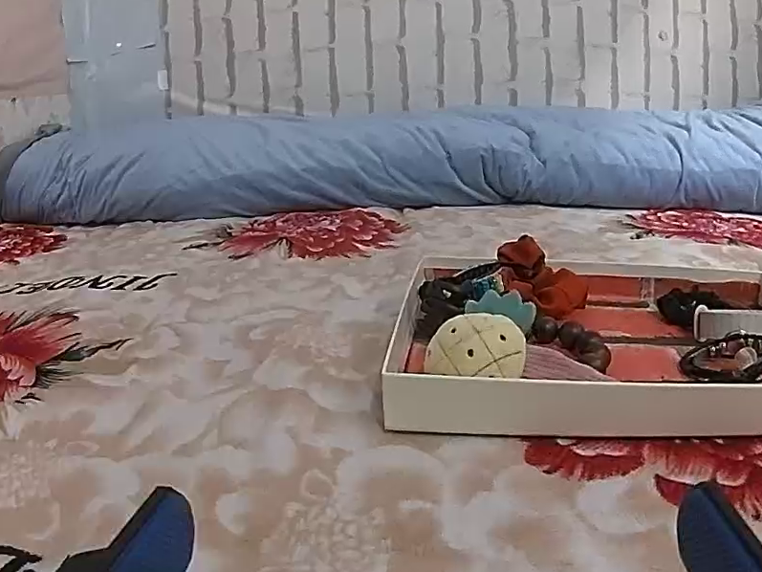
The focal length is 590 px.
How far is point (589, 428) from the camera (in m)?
0.31
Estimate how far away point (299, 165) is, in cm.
89.6
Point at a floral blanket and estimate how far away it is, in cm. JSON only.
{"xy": [261, 445], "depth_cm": 30.8}
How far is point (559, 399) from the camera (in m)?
0.31
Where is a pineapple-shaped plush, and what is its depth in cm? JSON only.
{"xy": [481, 346], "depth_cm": 32.9}
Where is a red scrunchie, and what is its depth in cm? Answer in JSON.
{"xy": [543, 277], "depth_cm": 47.7}
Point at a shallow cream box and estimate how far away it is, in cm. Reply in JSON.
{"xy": [634, 408], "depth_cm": 30.4}
